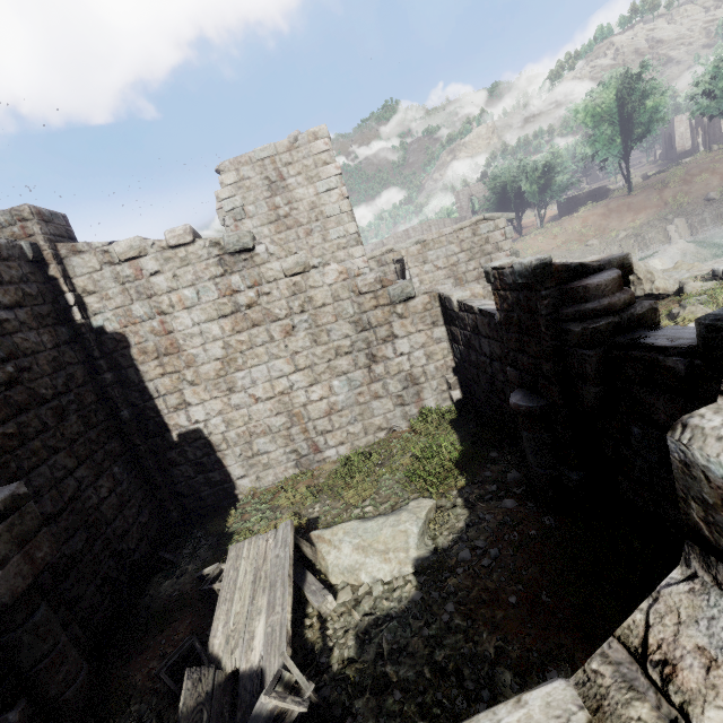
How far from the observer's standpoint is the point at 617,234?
3700 cm

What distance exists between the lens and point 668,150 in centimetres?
6644

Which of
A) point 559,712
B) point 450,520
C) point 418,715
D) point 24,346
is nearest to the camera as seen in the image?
point 559,712

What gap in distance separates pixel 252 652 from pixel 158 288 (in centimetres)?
774

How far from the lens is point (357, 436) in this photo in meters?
10.1

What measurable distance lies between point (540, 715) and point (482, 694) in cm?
336

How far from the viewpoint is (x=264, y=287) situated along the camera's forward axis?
29.8 ft

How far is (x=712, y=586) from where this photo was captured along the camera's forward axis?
1.25 meters

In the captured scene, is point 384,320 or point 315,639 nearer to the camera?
point 315,639

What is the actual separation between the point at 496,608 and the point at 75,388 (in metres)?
9.08

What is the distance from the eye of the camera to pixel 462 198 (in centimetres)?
6406

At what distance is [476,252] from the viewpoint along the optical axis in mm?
14656

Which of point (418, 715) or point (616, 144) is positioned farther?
point (616, 144)

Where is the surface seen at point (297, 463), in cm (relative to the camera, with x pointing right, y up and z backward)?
(-178, -286, -1010)

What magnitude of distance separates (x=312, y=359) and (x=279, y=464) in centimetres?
311

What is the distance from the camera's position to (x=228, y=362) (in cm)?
930

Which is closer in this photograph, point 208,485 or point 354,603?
point 354,603

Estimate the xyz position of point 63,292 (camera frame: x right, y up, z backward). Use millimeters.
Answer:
(-6858, 1601, -8328)

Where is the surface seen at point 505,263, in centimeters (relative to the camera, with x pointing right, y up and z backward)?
(226, 153, -566)

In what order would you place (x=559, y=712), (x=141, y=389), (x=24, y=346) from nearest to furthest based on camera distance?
1. (x=559, y=712)
2. (x=24, y=346)
3. (x=141, y=389)

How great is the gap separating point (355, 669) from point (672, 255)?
1239 inches

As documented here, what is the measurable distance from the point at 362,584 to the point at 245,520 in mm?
4336

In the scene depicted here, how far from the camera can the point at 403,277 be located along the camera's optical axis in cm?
1349
